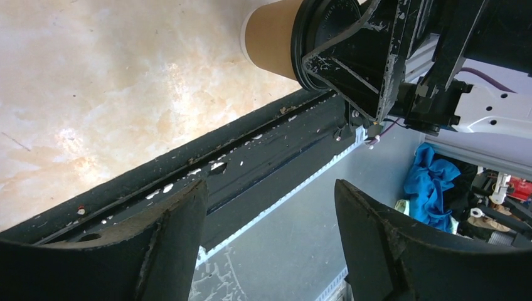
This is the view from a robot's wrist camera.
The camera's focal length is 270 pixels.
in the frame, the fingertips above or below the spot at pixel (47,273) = above
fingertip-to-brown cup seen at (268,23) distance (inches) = 6.6
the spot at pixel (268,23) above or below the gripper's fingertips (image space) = above
